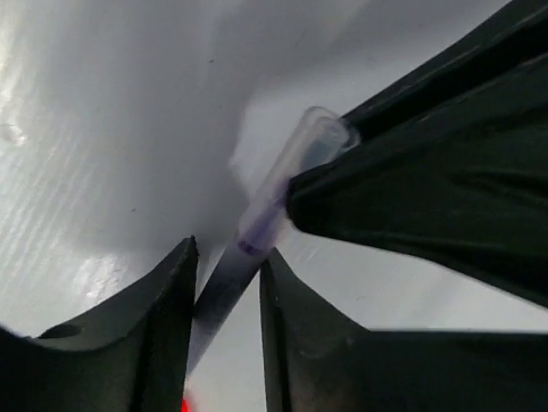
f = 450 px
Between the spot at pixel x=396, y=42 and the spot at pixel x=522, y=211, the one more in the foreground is the spot at pixel x=522, y=211.
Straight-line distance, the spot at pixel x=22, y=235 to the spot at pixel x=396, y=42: 13.0 cm.
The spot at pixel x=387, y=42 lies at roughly 14.1 cm from the camera.
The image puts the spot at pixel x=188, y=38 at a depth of 11.9 cm.
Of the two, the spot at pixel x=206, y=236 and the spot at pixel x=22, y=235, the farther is the spot at pixel x=206, y=236.
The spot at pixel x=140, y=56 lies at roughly 11.7 cm from the camera.
